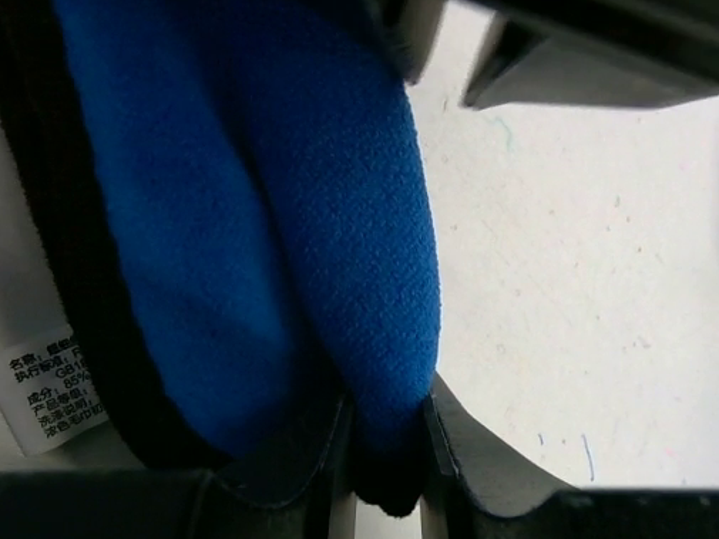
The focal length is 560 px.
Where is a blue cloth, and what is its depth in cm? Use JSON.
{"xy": [254, 135], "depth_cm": 10.4}
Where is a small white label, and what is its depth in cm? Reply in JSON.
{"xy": [37, 380], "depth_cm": 10.5}
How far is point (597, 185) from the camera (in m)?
0.281
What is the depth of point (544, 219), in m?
0.241
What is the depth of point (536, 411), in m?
0.230
